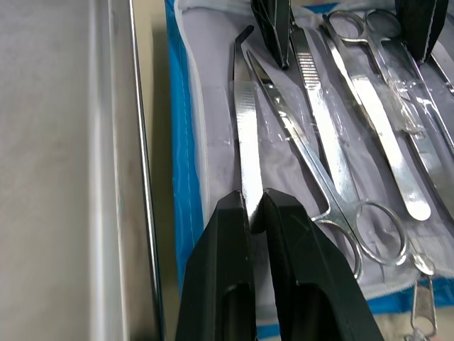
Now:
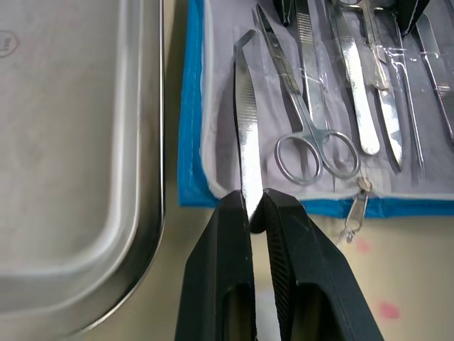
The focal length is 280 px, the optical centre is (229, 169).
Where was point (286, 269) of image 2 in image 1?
on the gripper
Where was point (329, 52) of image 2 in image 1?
[342, 96]
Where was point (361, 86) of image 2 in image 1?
[388, 131]
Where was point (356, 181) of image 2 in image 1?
[410, 261]
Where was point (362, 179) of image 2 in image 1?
[418, 255]
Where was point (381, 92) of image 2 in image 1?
[414, 137]
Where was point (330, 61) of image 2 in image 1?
[345, 106]
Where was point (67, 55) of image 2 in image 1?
[29, 136]
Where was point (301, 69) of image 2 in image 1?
[313, 124]
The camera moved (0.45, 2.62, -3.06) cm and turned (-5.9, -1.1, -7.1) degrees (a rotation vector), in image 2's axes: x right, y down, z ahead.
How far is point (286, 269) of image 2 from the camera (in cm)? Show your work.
Match in image 1: it moves with the camera, so can't triangulate
Estimated depth ≈ 6.5 cm
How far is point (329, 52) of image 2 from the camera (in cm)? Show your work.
Match in image 1: (342, 96)
Lens distortion: small
Without the rotation = (342, 96) rotated by (5.9, 1.1, 7.1) degrees = (362, 79)
Shift in x = 362 - 329 = 33 px
Pixels from centre = 362 - 229 = 133 px
Depth = (focal length · move right - pixels from centre · move ahead) / shift = (280 · 0.45 - 133 · (-3.06)) / 33 = (126 - (-406.98)) / 33 = 532.98 / 33 = 16.2 cm
